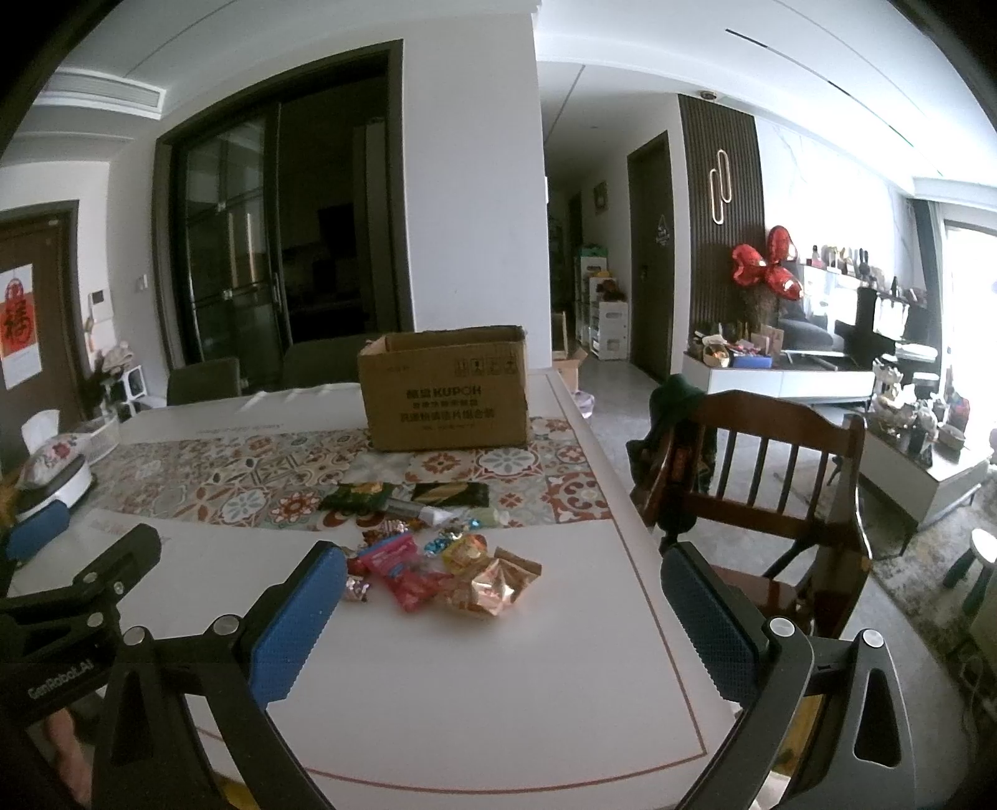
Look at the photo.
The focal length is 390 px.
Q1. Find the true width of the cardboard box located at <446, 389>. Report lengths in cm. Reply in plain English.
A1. To fit around the cardboard box located at <446, 389>, the fingers should spread 22.7 centimeters.

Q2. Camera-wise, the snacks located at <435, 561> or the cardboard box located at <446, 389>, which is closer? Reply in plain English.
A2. Checking the snacks located at <435, 561> against the cardboard box located at <446, 389>, the one with less depth is the snacks.

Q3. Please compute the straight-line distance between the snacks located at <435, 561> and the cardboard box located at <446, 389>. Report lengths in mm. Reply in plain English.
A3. Between the snacks located at <435, 561> and the cardboard box located at <446, 389>, the distance is 244 millimeters.

